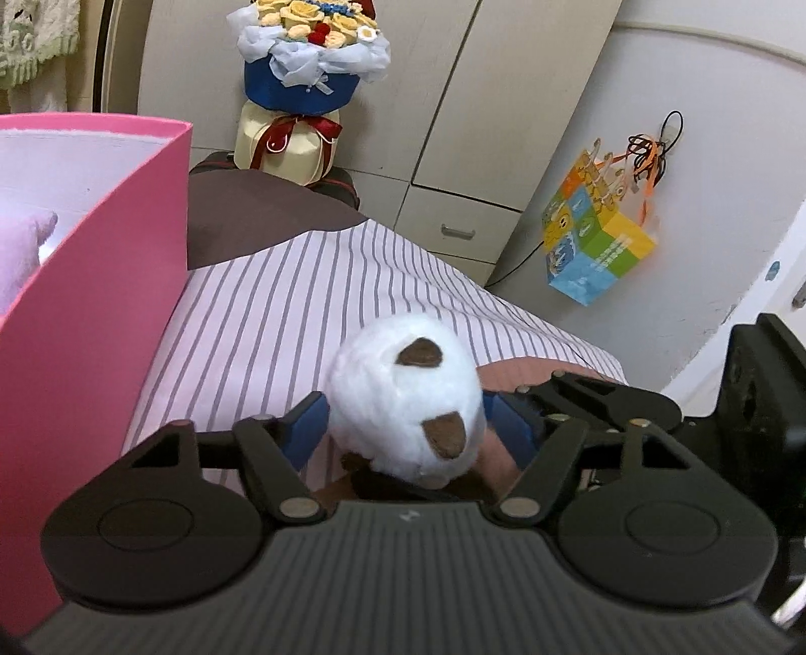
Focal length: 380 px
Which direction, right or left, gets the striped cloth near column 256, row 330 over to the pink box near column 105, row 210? left
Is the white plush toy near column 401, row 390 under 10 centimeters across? yep
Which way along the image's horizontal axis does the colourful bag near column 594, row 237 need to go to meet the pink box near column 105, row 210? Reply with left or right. left
